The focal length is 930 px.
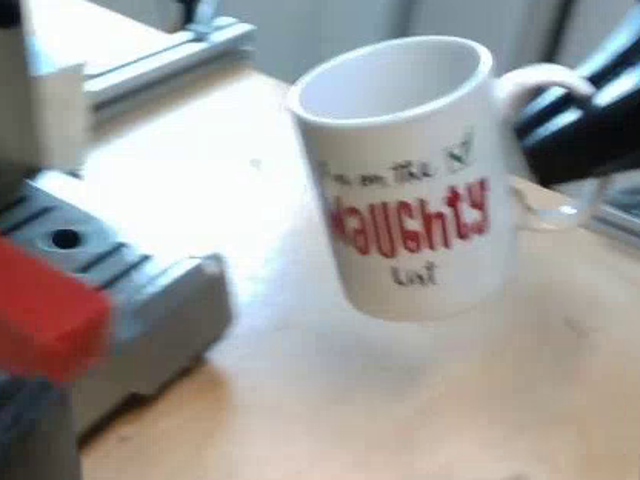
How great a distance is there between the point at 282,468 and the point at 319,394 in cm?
5.4

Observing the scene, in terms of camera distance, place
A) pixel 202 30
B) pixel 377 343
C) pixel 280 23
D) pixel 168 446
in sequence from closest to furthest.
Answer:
pixel 168 446 < pixel 377 343 < pixel 202 30 < pixel 280 23

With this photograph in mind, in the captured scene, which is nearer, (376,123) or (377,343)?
(376,123)

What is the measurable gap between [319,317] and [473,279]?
0.161 m

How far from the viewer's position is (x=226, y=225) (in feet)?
1.919

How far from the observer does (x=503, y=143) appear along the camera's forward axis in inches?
14.51

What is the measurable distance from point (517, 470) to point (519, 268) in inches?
6.92

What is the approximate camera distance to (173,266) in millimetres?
446

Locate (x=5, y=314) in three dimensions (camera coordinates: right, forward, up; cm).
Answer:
(-6.6, 19.9, -1.6)

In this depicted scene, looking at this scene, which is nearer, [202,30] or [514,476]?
[514,476]

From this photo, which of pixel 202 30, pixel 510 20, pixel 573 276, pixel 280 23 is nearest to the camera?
pixel 573 276

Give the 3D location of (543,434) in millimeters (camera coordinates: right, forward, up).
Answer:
(113, 469, -98)

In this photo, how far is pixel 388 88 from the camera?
1.330 feet

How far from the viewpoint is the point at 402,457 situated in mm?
443

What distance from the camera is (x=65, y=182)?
0.497 metres

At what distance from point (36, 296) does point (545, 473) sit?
0.313 metres

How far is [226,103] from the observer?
2.385ft

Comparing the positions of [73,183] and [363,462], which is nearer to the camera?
[363,462]

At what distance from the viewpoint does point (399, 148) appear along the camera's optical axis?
34.0 centimetres

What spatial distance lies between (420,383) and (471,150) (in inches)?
7.01

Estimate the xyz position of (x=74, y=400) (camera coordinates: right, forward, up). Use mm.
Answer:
(-101, 390, -66)

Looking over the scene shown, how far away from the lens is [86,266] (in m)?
0.437

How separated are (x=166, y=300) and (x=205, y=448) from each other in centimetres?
7.0
